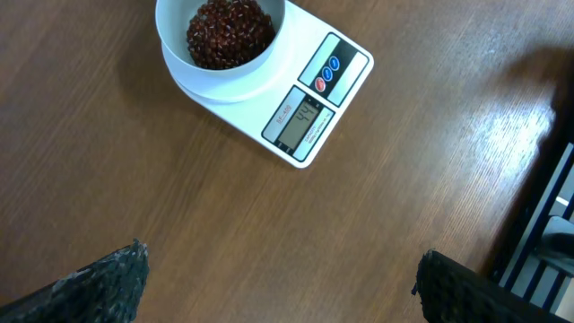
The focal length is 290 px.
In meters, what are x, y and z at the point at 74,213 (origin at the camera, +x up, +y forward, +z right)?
(-0.059, 0.336, -0.248)

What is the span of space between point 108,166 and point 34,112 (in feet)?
0.391

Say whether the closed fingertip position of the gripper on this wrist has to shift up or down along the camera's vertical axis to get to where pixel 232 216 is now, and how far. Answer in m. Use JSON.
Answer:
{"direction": "down", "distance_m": 0.028}

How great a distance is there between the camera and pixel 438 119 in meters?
0.333

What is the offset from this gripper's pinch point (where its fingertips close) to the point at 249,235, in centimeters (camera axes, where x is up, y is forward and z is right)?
(-4.8, 23.1, -4.1)

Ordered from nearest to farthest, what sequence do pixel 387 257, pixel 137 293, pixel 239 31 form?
pixel 137 293
pixel 239 31
pixel 387 257

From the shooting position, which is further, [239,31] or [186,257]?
[186,257]

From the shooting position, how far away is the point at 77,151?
344mm

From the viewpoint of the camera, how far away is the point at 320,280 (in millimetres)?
318

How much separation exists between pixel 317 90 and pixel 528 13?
272mm

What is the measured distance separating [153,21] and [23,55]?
6.64 inches

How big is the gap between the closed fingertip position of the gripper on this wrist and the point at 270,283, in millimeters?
246

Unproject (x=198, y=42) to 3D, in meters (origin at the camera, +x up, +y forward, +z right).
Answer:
(0.123, 0.300, -0.092)

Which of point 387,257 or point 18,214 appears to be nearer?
point 387,257

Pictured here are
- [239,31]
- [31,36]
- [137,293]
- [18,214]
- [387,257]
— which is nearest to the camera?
[137,293]

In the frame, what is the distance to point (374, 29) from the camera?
1.139ft

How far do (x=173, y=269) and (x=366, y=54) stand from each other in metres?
0.324

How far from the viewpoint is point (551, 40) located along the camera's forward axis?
33.9 cm

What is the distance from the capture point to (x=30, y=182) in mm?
342

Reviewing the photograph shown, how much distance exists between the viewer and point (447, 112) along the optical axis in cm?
33.3

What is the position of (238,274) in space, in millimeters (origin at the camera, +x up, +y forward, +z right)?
(-124, 322, -55)

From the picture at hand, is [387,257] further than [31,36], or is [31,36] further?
[31,36]

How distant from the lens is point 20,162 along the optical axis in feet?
1.134

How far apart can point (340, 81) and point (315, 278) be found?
0.720ft

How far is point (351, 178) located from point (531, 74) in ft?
0.800

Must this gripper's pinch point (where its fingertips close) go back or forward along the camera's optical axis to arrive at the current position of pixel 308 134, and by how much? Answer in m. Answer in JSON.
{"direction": "forward", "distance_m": 0.224}

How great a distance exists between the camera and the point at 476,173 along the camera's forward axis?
0.325 meters
